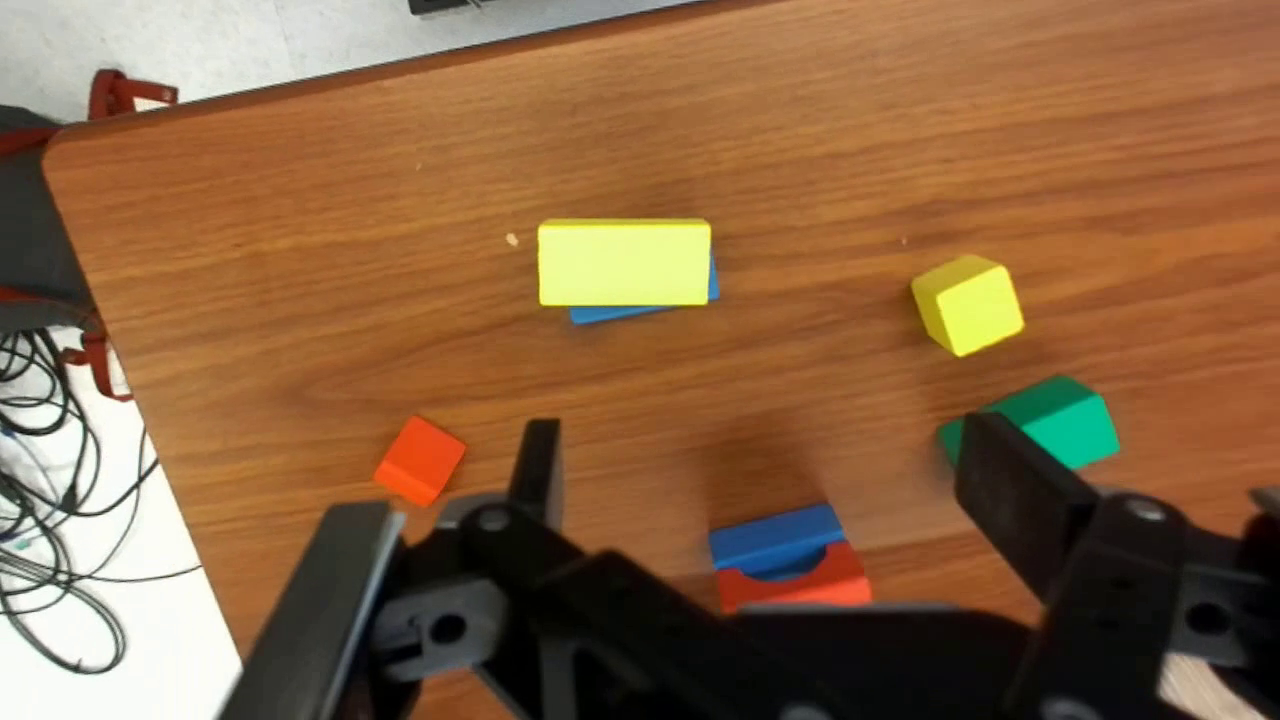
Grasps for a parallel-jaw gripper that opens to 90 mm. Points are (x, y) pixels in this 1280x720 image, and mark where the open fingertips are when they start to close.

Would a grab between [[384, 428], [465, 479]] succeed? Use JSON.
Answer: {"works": true}

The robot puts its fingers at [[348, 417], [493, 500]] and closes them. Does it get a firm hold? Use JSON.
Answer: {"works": true}

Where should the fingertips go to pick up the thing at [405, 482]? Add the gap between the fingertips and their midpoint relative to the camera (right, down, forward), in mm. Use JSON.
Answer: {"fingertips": [[372, 432], [470, 487]], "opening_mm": 51, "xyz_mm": [-101, 45, 340]}

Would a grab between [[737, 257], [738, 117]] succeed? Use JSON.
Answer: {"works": false, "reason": "slips"}

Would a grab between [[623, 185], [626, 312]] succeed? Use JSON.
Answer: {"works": true}

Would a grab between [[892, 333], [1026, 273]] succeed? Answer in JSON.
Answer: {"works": true}

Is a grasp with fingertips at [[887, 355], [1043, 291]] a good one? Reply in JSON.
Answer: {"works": true}

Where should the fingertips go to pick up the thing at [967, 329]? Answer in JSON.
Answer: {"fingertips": [[897, 321], [1016, 274]]}

